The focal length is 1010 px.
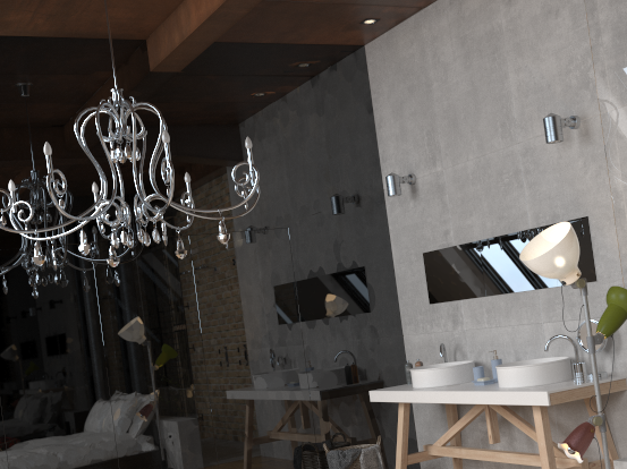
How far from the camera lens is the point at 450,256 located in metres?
6.96

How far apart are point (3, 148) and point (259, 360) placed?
7.13 ft

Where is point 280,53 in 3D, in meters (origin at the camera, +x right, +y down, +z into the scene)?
(-0.23, -1.33, 7.53)

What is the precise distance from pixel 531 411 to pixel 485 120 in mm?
1902

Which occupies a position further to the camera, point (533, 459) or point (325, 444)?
point (325, 444)

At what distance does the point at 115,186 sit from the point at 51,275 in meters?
1.37

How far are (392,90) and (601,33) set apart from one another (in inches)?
120

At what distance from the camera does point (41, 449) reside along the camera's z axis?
6.45 metres

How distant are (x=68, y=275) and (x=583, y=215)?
3.29 metres

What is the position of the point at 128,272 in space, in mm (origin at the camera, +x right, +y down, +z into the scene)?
(-1217, 257, 6837)

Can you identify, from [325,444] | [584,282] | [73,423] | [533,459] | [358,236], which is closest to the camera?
[584,282]

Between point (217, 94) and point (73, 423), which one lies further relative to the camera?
point (217, 94)

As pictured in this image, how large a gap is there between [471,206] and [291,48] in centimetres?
191

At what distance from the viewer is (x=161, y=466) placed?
6746 millimetres

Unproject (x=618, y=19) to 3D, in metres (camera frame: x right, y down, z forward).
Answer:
(1.37, -0.97, 4.46)

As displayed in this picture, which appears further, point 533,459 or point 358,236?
point 358,236

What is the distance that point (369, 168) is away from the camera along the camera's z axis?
7.72 m

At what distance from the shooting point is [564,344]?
593cm

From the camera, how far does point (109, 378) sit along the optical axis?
21.9 ft

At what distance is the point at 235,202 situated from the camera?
7222 mm

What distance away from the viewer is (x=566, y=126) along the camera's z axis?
565 cm

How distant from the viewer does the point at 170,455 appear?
6783 mm

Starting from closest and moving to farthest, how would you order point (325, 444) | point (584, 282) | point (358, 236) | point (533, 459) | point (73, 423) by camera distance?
point (584, 282), point (533, 459), point (73, 423), point (325, 444), point (358, 236)
